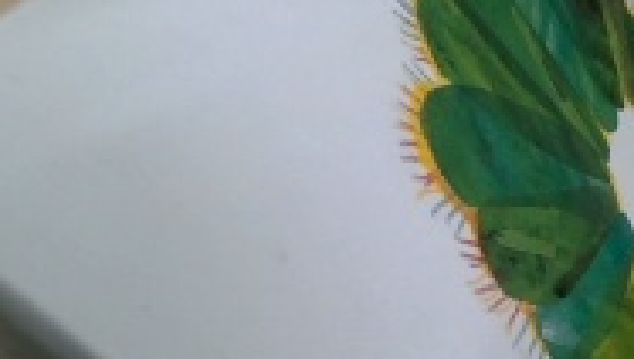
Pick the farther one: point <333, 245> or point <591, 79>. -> point <591, 79>
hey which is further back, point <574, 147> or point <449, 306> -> point <574, 147>
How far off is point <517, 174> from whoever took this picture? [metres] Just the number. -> 0.082
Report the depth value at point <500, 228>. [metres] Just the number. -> 0.076
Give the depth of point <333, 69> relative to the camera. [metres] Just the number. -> 0.070
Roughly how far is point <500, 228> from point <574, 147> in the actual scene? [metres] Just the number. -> 0.024
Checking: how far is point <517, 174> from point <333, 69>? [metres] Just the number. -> 0.026
